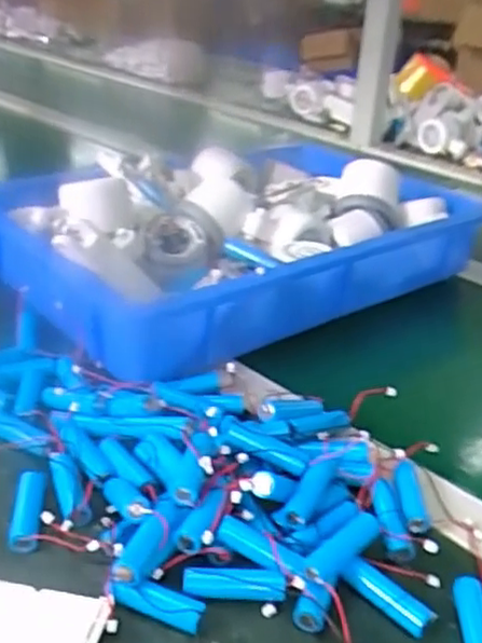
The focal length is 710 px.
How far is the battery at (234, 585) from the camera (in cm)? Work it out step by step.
Opposite edges: (182, 581), (286, 587)
Actual size ~ 5.2 cm
Size in the image = sqrt((286 - 182)**2 + (587 - 581)**2) = 104 px
Distance from the camera = focal length * actual size / size in the image = 710 * 5.2 / 104 = 35.5 cm
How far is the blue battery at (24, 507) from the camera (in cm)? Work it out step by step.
Opposite edges: (32, 471), (21, 553)
Actual size ~ 4.6 cm
Size in the image = sqrt((32 - 21)**2 + (553 - 471)**2) = 83 px
Distance from the camera = focal length * actual size / size in the image = 710 * 4.6 / 83 = 39.3 cm
